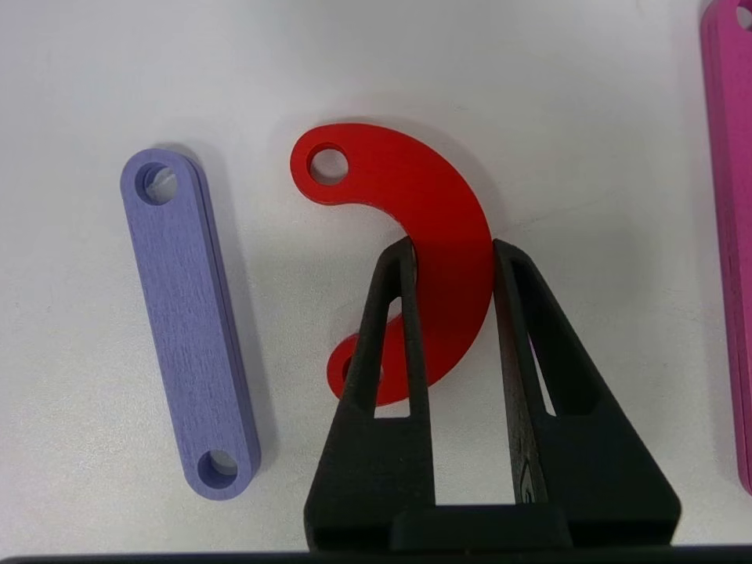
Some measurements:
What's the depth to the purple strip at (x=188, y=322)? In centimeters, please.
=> 12.3 centimeters
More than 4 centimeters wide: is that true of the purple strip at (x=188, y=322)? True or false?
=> False
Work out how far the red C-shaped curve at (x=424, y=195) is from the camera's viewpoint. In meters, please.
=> 0.115 meters
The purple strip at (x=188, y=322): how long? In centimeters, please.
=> 8.8 centimeters
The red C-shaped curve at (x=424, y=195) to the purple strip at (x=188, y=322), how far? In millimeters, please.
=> 65 millimeters
